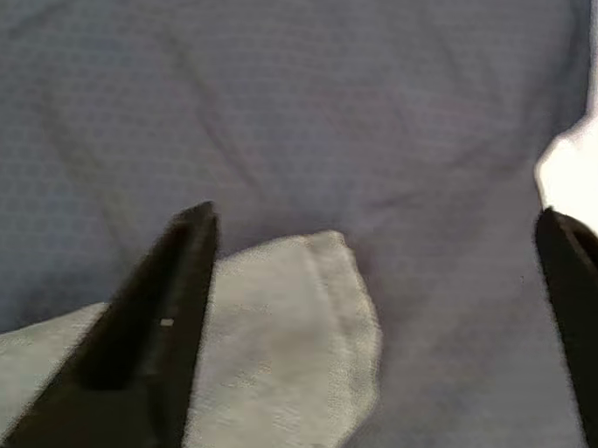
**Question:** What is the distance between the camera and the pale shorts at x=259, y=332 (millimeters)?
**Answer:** Approximately 234 mm.

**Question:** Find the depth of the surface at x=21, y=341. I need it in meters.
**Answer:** About 0.216 m.

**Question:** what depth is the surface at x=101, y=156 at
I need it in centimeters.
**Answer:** Its depth is about 25.3 cm.

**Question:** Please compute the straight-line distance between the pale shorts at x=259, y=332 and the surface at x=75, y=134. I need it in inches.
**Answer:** About 4.7 in apart.

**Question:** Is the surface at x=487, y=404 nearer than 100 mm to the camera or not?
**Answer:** no

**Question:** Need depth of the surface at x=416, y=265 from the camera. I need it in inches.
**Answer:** Approximately 10.0 in.

